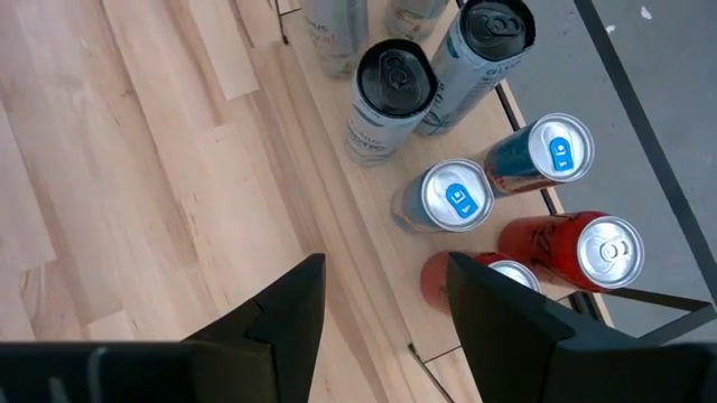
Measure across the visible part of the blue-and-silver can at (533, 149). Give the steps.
Real size ≈ 4.8 cm
Edge pixels: (522, 129), (554, 185)
Size in the image = √((554 − 522)² + (185 − 129)²) = 64 px
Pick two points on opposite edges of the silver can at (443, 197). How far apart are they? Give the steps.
Real size ≈ 5.0 cm
Edge pixels: (443, 161), (443, 231)
Size in the image = 231 − 161 = 70 px
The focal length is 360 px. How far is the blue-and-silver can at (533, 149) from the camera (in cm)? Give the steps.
Depth = focal length × real size ÷ size in the image = 360 × 4.8 ÷ 64 = 27.0 cm
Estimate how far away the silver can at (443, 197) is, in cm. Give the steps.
Depth = focal length × real size ÷ size in the image = 360 × 5.0 ÷ 70 = 25.7 cm
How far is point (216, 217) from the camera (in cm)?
41.4
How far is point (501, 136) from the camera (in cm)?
41.0
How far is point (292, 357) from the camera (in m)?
0.067
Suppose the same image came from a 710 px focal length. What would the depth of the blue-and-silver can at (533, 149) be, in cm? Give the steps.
Depth = focal length × real size ÷ size in the image = 710 × 4.8 ÷ 64 = 53.2 cm
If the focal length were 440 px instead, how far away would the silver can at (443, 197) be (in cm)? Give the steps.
Depth = focal length × real size ÷ size in the image = 440 × 5.0 ÷ 70 = 31.4 cm
